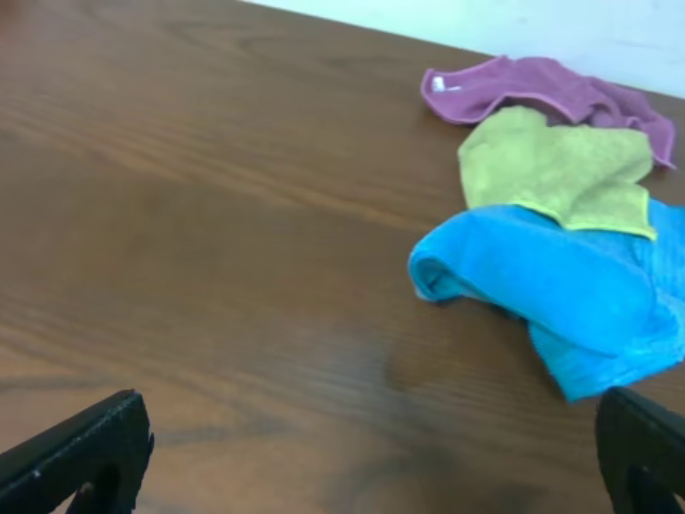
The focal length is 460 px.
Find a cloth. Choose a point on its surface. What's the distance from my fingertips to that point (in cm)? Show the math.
Where the fingertips would meet: at (364, 425), depth ≈ 9.5 cm
Cloth: at (473, 92), depth ≈ 50.5 cm
Ahead = object depth - fingertip depth = 50.5 - 9.5 = 41.0 cm
Right of the fingertips ≈ 11.8 cm
Down from the fingertips ≈ -21.3 cm
Distance = √(ahead² + right² + down²) = √(41.0² + 11.8² + (-21.3)²) = 47.7 cm
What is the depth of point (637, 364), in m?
0.330
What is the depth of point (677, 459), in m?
0.069
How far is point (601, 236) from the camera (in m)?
0.401
